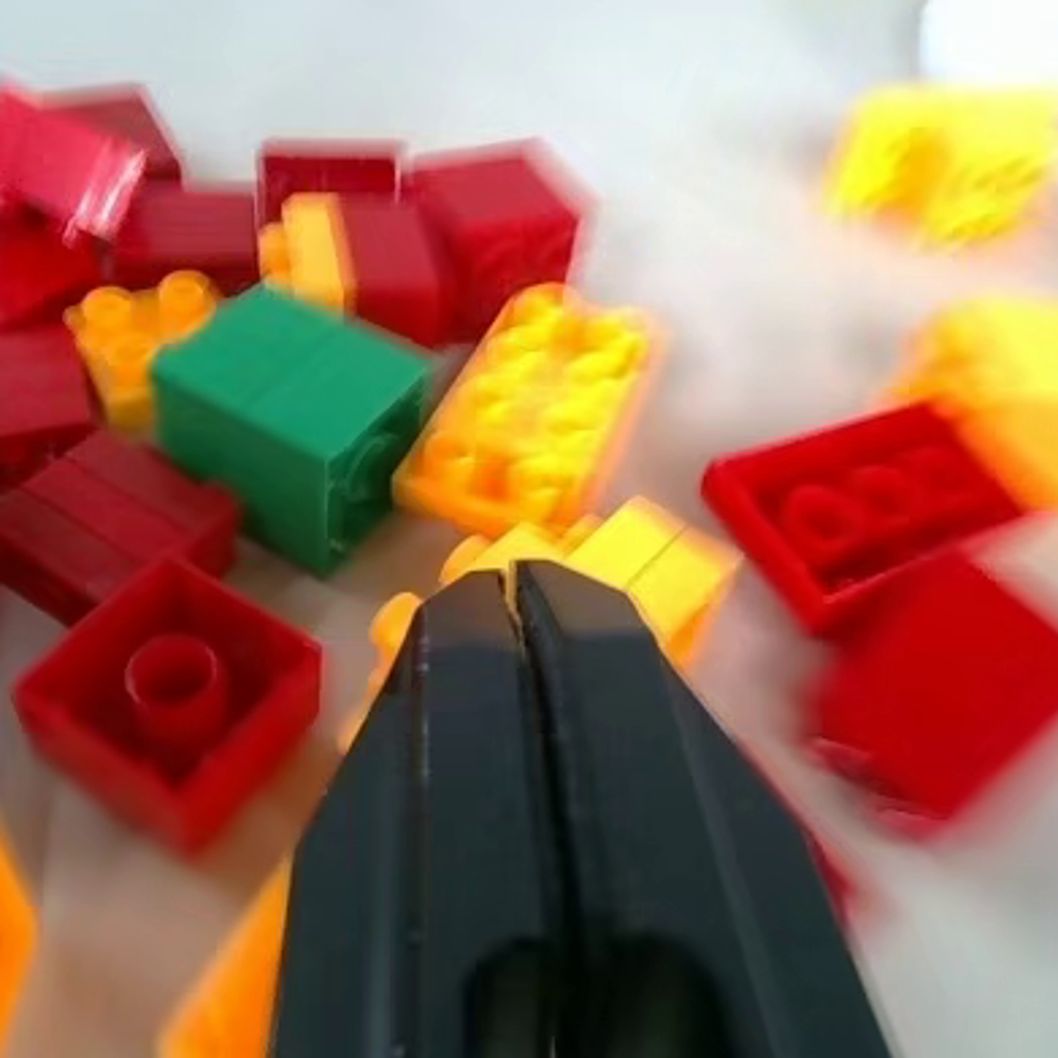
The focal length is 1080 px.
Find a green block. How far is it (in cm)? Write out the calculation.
Location: (293, 420)
Edges: (151, 366), (394, 473)
Apparent span = √((394 − 151)² + (473 − 366)²) = 266 px
True span ≈ 4.2 cm
Distance from the camera = focal length × true span / apparent span = 1080 × 4.2 / 266 = 17.1 cm
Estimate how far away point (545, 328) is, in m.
0.20
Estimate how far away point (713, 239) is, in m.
0.26
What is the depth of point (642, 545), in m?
0.15
